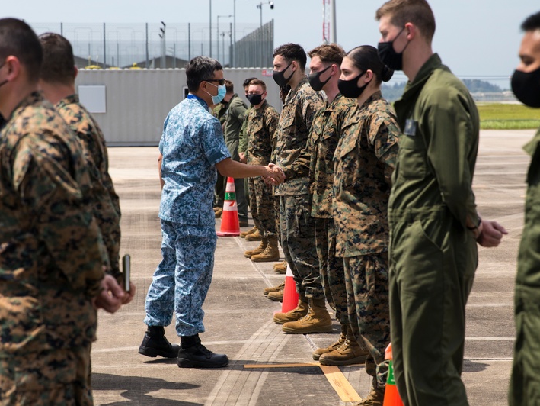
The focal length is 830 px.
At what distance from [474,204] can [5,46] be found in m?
2.22

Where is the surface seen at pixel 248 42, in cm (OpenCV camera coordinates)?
(-101, -755, 3906)

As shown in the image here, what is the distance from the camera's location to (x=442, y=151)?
12.9 ft

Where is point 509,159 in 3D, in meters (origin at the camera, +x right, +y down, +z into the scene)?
(8.00, -1.44, 28.09)

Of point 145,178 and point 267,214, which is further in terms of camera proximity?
point 145,178

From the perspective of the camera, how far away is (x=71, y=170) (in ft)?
10.3

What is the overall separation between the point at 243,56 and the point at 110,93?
7.34 metres

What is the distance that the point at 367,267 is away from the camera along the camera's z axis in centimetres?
516

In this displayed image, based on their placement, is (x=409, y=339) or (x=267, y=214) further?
(x=267, y=214)

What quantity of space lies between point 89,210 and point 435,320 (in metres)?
1.77

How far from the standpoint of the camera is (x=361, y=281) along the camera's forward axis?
5164mm

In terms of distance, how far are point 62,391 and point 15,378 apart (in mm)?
189

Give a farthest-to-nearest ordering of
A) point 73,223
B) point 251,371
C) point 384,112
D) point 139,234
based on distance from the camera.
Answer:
point 139,234 → point 251,371 → point 384,112 → point 73,223

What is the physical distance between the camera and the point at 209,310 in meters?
8.26

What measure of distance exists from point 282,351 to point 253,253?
4.38 metres

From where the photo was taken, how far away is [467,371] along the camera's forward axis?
6217 mm

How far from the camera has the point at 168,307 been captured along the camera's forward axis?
652 cm

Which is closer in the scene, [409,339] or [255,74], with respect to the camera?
[409,339]

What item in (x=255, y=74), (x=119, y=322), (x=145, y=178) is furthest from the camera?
(x=255, y=74)

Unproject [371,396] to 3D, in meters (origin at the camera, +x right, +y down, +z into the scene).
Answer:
(0.64, 1.23, 5.31)

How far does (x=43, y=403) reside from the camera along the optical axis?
10.3 feet

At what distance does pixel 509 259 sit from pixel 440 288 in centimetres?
753

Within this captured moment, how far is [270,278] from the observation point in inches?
386
